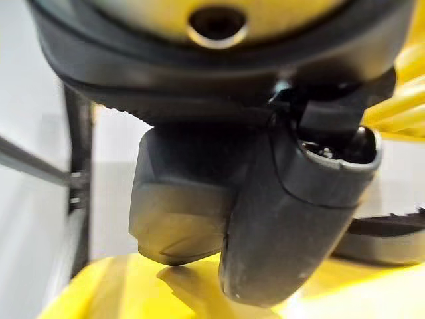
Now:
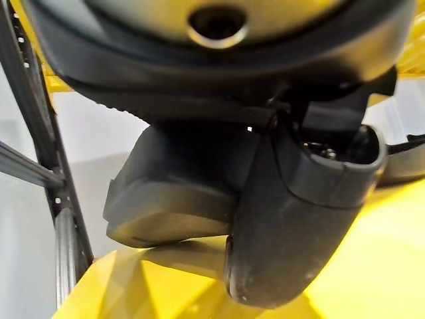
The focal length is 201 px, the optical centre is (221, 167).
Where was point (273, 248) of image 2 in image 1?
on the gripper
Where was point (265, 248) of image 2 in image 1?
on the gripper
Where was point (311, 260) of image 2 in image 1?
on the gripper
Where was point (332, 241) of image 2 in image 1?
on the gripper
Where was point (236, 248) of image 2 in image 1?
on the gripper
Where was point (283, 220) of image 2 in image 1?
on the gripper
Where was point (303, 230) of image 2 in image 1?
on the gripper
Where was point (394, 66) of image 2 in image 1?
on the gripper
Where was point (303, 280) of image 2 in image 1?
on the gripper
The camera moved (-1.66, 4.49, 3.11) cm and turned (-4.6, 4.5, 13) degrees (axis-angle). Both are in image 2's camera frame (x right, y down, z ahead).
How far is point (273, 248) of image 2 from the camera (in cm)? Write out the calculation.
Match in image 1: it moves with the camera, so can't triangulate
Depth by eye ≈ 7.0 cm
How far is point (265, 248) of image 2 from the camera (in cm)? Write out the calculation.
Match in image 1: it moves with the camera, so can't triangulate
Depth by eye ≈ 7.1 cm
